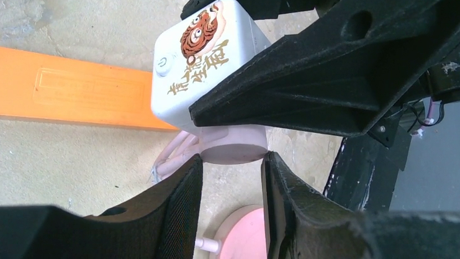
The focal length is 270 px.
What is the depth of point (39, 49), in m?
0.228
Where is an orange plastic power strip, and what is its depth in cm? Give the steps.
Position in the image: (40, 86)
Edges: (75, 122), (82, 61)
Size in the image = √((82 - 75)² + (122 - 61)²) = 61 px
Actual size ≈ 4.9 cm
Distance = focal length · actual size / size in the image = 270 · 4.9 / 61 = 21.7 cm
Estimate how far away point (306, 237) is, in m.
0.067
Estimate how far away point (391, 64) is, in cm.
9.2
